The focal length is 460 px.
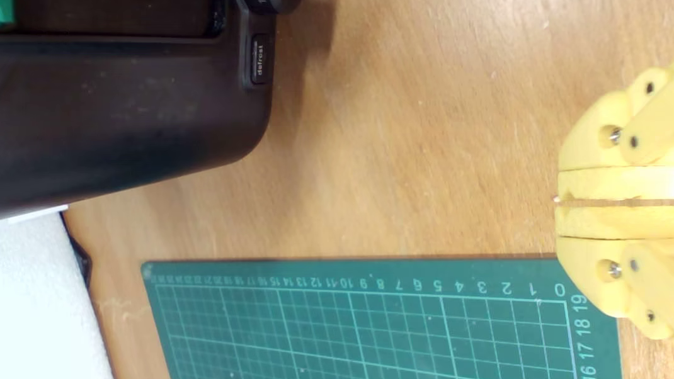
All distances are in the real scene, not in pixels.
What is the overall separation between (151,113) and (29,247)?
401 millimetres

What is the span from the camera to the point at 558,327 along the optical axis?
0.940 ft

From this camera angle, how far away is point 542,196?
0.279 m

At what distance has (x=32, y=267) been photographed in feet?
1.719

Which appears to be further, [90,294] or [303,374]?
[90,294]

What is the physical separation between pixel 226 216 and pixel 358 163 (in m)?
0.150

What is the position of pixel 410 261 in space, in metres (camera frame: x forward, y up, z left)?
(0.329, -0.050, -0.051)

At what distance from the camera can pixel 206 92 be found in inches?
10.51

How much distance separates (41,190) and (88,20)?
8.1 cm

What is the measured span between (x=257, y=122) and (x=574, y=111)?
0.186 m

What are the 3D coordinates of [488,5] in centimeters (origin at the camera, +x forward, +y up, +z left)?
(27.5, 10.1, -8.3)

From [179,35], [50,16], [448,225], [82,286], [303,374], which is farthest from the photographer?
[82,286]

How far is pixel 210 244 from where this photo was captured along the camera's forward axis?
1.445 ft

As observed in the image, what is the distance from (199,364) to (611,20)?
1.499ft

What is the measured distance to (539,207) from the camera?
0.281m

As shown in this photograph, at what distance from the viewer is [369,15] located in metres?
0.312

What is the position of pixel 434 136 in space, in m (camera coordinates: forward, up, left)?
(0.305, 0.033, -0.061)

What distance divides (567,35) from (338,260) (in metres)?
0.206

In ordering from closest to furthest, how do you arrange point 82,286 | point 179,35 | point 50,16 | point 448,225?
point 50,16 < point 179,35 < point 448,225 < point 82,286

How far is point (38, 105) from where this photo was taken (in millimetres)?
193

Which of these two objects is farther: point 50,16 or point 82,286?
point 82,286

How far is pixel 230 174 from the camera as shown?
1.342 feet
